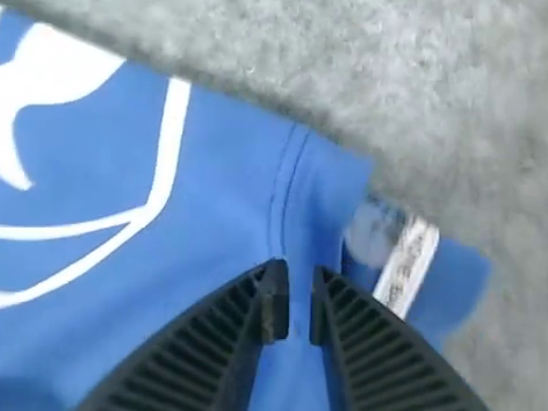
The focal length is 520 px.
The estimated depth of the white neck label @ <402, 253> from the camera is 141 millimeters.
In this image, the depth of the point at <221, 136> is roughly 145 millimeters.
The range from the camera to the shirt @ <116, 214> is 148 millimeters.
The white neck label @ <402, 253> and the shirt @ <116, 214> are 79 millimeters apart.
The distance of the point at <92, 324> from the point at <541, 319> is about 143 millimeters.
